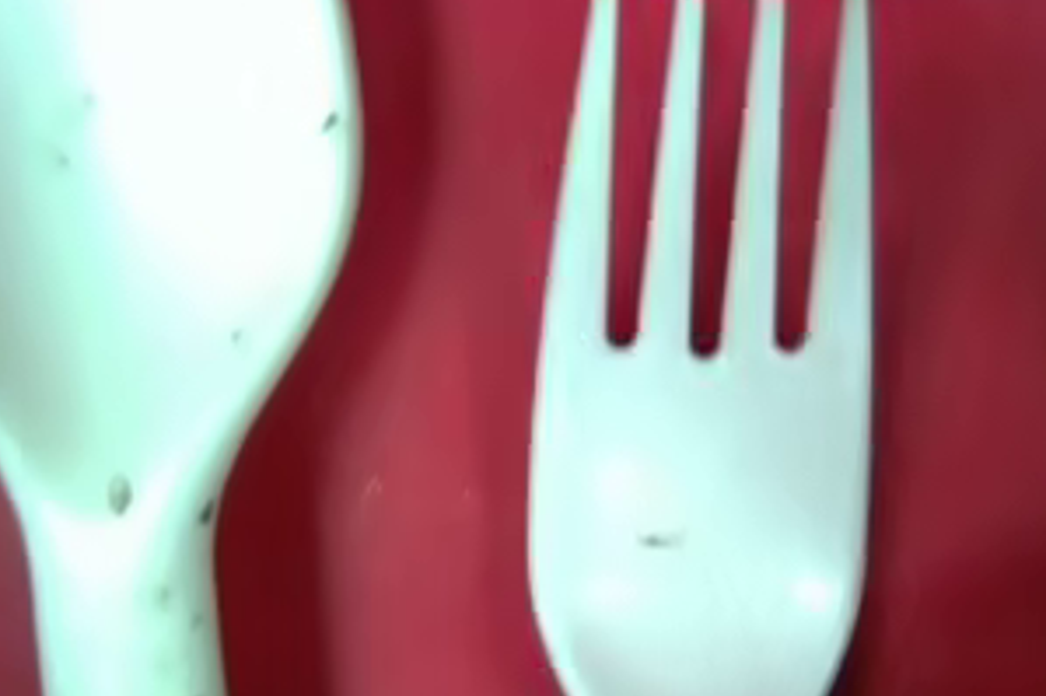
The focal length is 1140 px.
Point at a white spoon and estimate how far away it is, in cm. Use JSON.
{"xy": [89, 36], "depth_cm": 7.3}
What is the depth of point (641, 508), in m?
0.08
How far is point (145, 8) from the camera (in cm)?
7.3
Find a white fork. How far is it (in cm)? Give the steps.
Pixel: (697, 449)
Edge pixels: (528, 557), (863, 572)
Size in the image = √((863 − 528)² + (572 − 557)²) = 335 px
Actual size ≈ 2.5 cm
Depth = focal length × actual size ÷ size in the image = 1140 × 2.5 ÷ 335 = 8.5 cm
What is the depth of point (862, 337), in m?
0.08
